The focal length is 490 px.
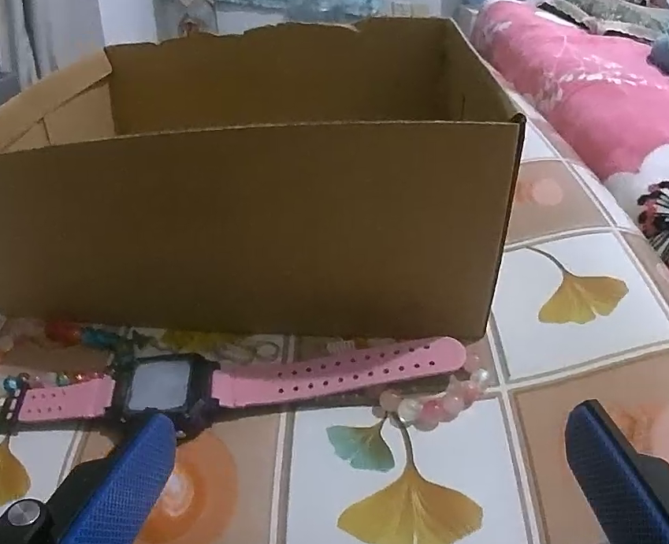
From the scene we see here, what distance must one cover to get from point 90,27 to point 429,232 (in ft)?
6.551

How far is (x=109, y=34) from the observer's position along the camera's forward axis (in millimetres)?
1679

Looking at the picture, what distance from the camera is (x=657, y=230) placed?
28.5cm

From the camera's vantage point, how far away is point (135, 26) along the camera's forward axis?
1.859 m

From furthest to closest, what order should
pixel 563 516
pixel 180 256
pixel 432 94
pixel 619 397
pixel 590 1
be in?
pixel 590 1 > pixel 432 94 > pixel 180 256 > pixel 619 397 > pixel 563 516

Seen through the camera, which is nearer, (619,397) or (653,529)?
(653,529)

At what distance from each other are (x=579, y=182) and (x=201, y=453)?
0.989ft

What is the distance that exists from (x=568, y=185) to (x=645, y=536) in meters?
0.295

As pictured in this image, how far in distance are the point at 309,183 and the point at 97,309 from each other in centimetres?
15.0

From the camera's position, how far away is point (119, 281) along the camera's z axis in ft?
0.758

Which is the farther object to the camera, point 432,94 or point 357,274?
point 432,94

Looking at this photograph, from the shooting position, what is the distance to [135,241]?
21.2cm

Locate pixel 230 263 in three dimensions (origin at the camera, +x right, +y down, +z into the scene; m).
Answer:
(-0.047, -0.004, 0.214)

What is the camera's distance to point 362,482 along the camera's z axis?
17.8cm

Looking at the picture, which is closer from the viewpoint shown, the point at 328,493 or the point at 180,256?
the point at 328,493

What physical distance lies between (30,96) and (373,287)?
274 mm

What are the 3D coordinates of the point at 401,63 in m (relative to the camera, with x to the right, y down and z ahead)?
(0.053, -0.171, 0.369)

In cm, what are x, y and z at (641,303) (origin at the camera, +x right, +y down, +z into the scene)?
(15.7, 1.6, 21.3)

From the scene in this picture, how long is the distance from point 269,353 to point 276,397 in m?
0.034

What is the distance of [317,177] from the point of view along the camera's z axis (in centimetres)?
18.1

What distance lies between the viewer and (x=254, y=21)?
82.35 inches

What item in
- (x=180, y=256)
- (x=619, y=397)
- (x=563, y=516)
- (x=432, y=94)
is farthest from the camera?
(x=432, y=94)

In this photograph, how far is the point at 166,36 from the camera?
202.4 centimetres
